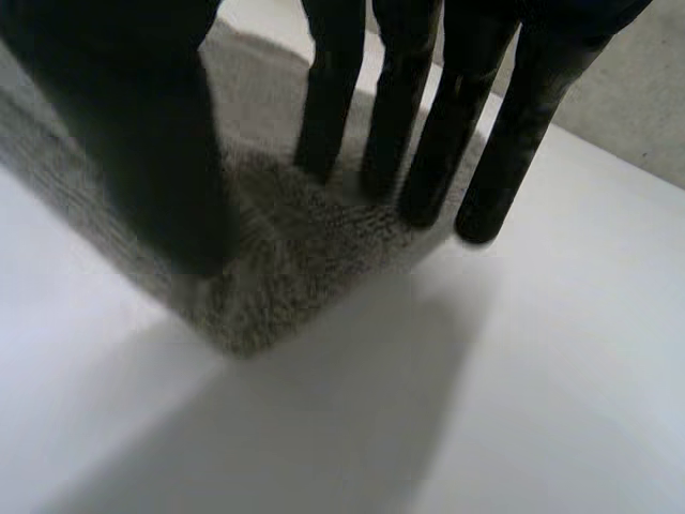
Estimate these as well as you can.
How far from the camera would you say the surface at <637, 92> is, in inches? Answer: 21.5
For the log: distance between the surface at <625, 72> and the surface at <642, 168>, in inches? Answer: 5.1
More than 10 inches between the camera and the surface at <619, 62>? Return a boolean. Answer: true
